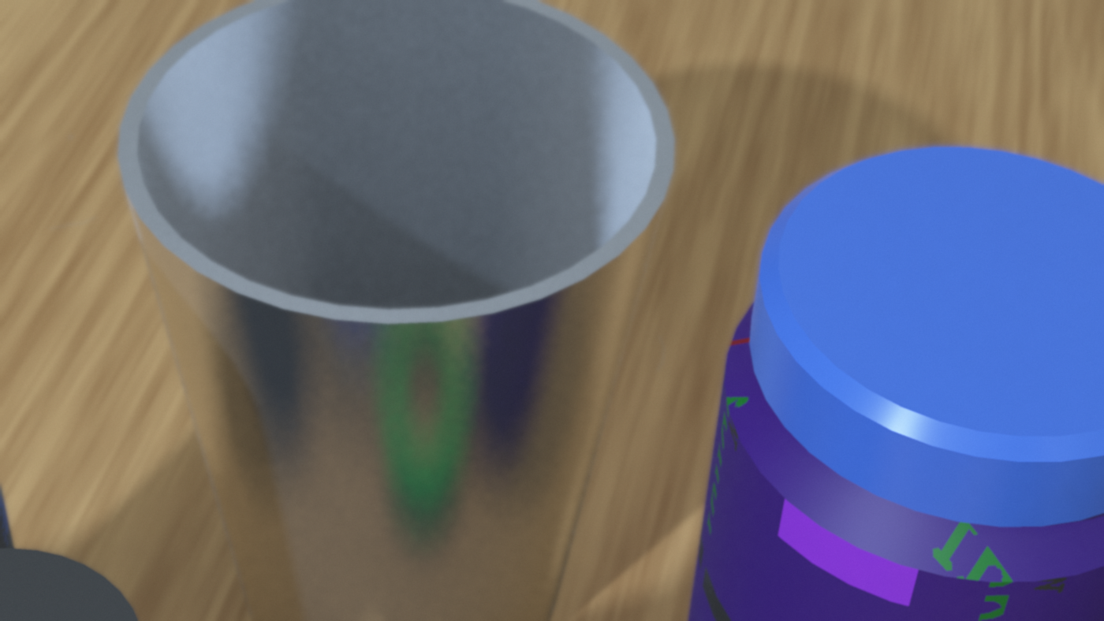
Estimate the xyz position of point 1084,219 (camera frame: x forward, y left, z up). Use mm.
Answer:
(251, -66, 11)

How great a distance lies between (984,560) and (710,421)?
19.2 centimetres

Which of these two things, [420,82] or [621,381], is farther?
[621,381]

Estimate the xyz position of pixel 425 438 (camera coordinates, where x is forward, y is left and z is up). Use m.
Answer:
(0.307, 0.019, -0.020)

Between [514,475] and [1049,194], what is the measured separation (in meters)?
0.105

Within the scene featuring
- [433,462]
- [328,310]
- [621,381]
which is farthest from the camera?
[621,381]

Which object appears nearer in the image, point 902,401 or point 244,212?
point 902,401

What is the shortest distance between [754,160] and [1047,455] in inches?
10.67

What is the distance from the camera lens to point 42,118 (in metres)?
0.489

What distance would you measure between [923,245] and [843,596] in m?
0.044

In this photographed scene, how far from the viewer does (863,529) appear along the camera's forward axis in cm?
23.7

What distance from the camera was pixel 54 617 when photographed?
19.5 cm

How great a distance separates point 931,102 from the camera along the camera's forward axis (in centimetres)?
51.0

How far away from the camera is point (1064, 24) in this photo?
1.764 ft

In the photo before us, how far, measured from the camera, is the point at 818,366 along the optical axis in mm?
231

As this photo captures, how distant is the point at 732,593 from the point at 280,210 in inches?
5.31

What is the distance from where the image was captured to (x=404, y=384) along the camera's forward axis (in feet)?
0.971

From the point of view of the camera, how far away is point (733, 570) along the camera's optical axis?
0.261 metres

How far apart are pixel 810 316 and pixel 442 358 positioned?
7.3 centimetres

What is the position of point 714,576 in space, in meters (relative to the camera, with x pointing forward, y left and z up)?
(0.268, -0.022, -0.035)

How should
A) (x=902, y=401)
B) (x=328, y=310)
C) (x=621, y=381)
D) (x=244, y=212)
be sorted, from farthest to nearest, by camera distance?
1. (x=621, y=381)
2. (x=244, y=212)
3. (x=328, y=310)
4. (x=902, y=401)

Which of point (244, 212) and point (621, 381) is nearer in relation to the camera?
point (244, 212)

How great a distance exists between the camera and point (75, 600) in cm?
19.7
